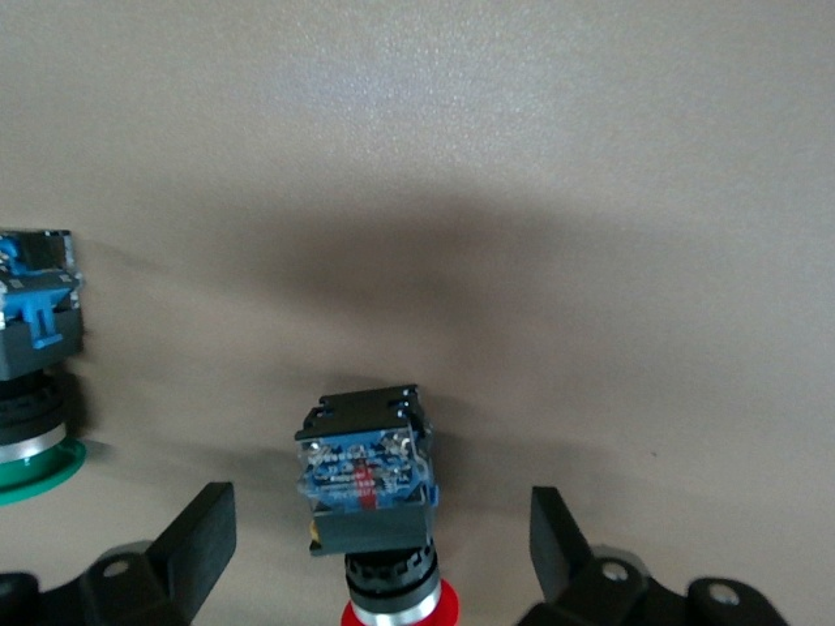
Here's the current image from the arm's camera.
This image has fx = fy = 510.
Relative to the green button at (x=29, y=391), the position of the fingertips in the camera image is lower.
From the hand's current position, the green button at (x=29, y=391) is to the left.
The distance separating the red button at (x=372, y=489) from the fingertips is 2.9 cm.
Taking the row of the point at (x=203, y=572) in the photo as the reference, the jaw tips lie above it.
